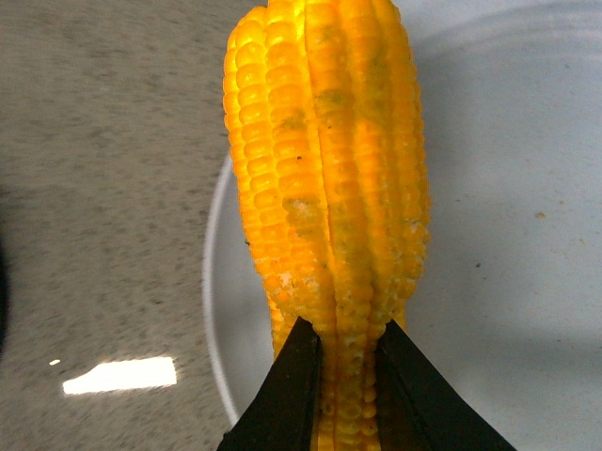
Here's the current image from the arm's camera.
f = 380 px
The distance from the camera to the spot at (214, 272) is 13.6 centimetres.
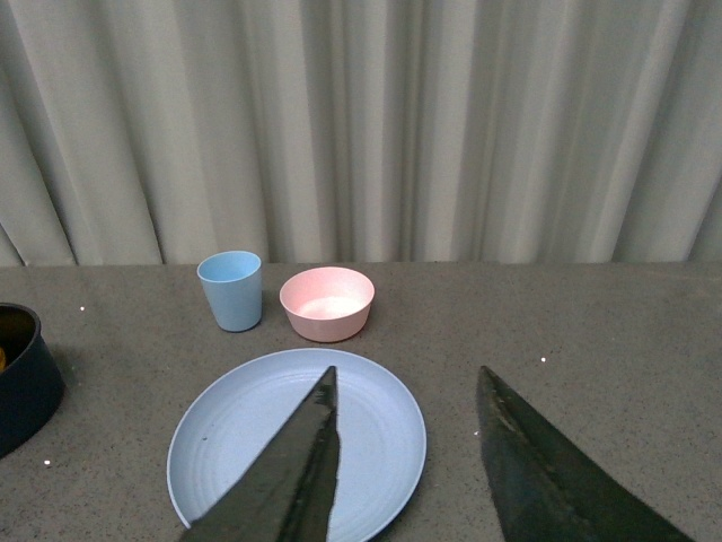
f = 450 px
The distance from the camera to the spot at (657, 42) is 55.2 centimetres.
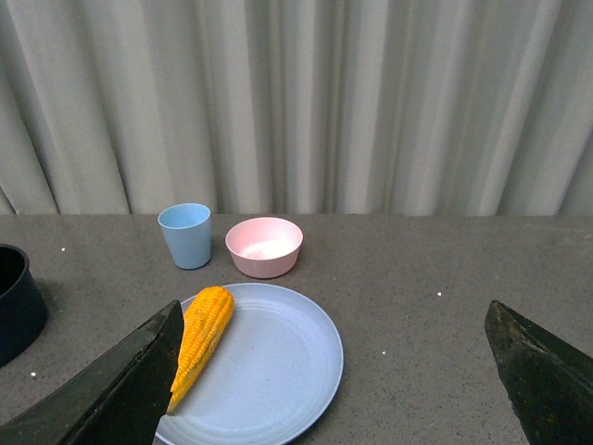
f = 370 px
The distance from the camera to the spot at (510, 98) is 61.1 centimetres.
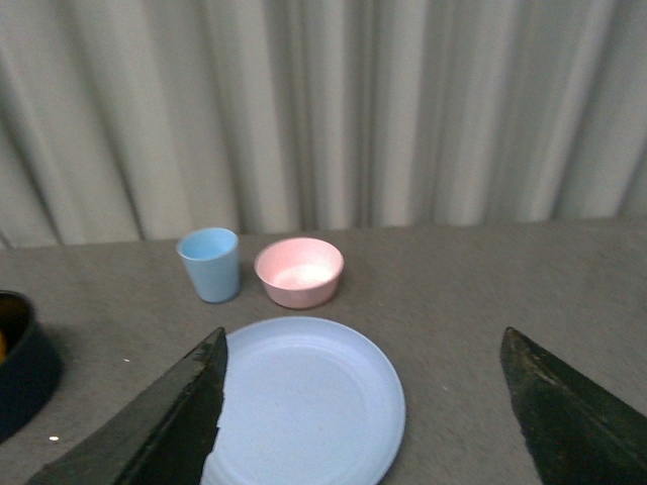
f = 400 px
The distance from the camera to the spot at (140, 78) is 55.6 centimetres.
